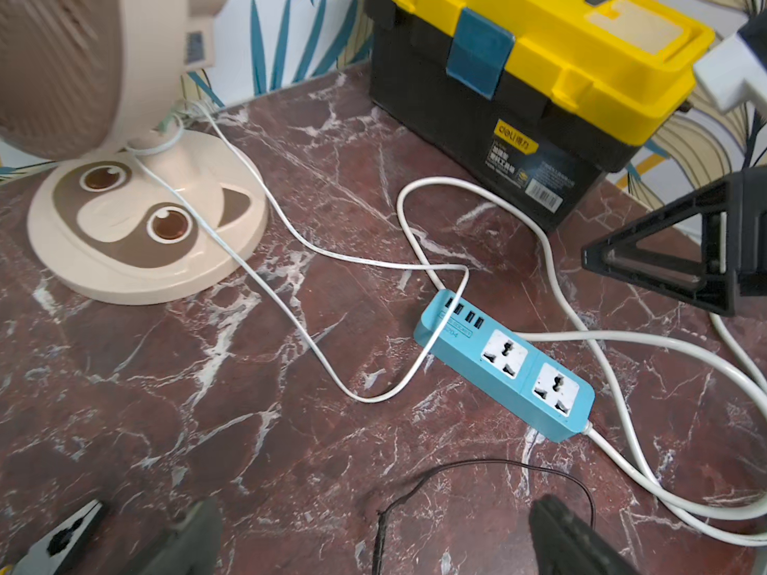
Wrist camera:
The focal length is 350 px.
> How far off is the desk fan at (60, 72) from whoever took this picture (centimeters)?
18cm
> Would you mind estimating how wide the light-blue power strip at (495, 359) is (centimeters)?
6cm
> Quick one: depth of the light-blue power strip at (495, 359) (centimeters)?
31cm
